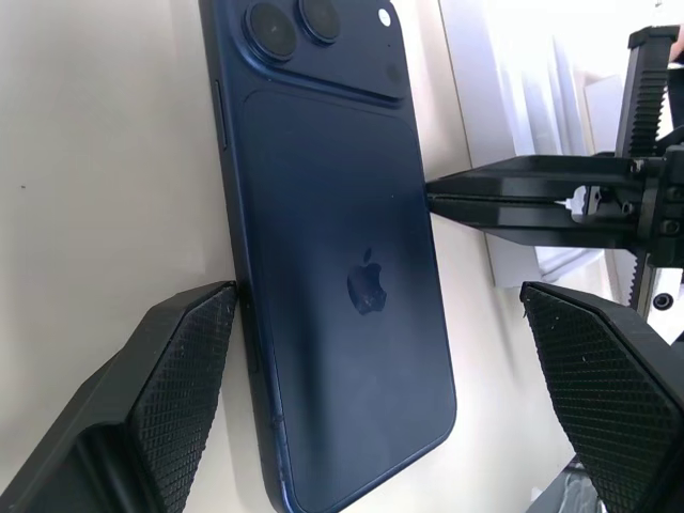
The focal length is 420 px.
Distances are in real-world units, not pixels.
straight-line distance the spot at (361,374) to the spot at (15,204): 9cm
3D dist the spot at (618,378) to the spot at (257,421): 8cm
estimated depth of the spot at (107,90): 9cm
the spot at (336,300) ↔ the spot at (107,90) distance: 7cm
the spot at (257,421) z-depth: 10cm
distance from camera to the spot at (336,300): 11cm
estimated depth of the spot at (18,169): 8cm
